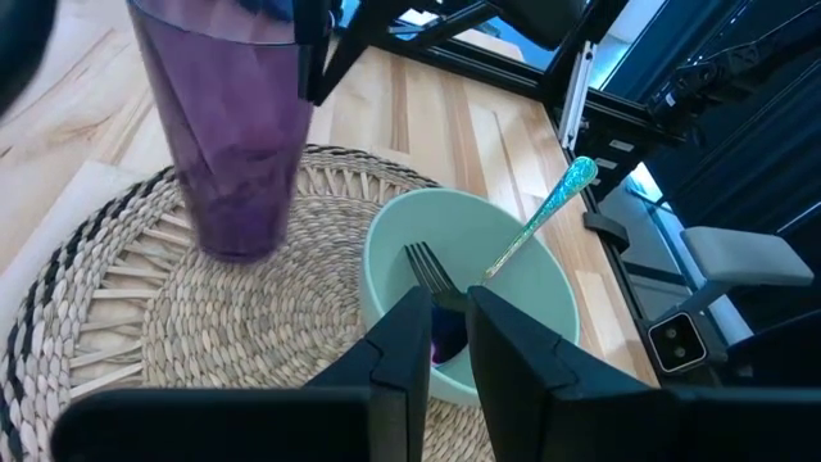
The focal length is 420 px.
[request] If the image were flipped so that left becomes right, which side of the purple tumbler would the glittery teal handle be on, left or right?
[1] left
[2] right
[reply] [1] left
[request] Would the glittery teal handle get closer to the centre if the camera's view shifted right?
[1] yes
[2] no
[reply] [1] yes
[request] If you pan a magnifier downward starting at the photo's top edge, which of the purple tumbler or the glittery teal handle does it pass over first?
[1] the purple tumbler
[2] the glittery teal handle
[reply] [1] the purple tumbler
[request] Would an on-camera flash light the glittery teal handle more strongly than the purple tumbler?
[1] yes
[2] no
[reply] [2] no
